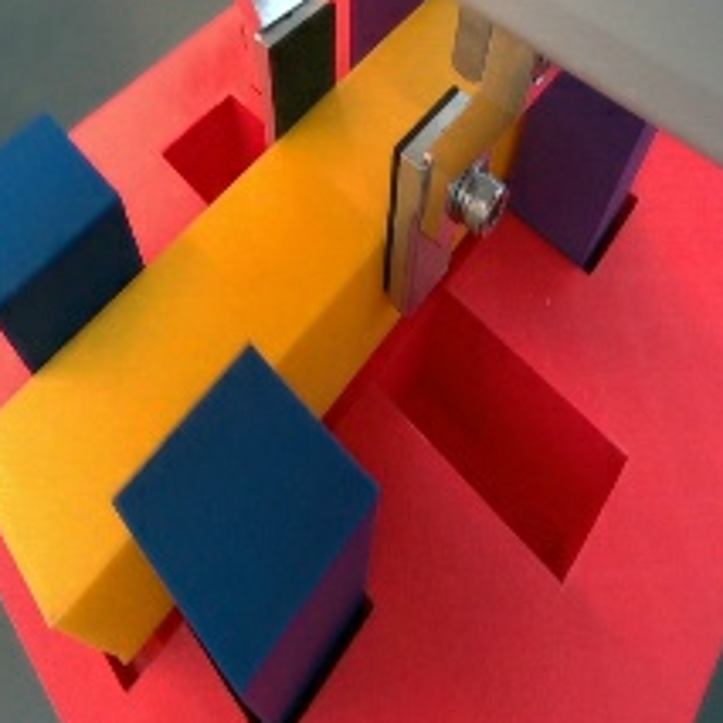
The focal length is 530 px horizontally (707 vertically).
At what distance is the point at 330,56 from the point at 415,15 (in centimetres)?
3.6

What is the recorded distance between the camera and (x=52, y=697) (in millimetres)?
117

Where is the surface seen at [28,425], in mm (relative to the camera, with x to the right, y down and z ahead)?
(-66, 10, 100)

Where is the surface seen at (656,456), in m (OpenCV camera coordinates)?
(0.078, 0.019, 0.146)

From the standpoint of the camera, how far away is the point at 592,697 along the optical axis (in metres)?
0.123

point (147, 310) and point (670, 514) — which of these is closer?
point (147, 310)

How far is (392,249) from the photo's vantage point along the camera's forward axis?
12.3 cm

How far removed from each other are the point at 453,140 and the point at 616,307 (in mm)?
87

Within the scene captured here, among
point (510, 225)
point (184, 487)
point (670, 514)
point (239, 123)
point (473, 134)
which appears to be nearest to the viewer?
point (184, 487)

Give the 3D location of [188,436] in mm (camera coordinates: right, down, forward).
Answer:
(-28, 9, 84)

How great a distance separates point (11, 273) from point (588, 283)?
0.507ft

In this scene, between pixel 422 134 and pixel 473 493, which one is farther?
pixel 473 493

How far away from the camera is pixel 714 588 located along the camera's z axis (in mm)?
133

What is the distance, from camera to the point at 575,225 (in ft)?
0.534

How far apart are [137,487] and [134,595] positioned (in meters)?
0.033

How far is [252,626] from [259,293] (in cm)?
5.9

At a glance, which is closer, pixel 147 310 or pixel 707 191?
pixel 147 310

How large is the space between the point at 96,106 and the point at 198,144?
112 millimetres

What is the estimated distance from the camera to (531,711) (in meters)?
0.121

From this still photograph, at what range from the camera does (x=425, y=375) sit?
19.9cm

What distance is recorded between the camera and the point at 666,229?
177mm

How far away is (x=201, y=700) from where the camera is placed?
0.118 meters

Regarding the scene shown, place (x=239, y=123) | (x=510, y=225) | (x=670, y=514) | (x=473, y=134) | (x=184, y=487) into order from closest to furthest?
(x=184, y=487)
(x=473, y=134)
(x=670, y=514)
(x=510, y=225)
(x=239, y=123)
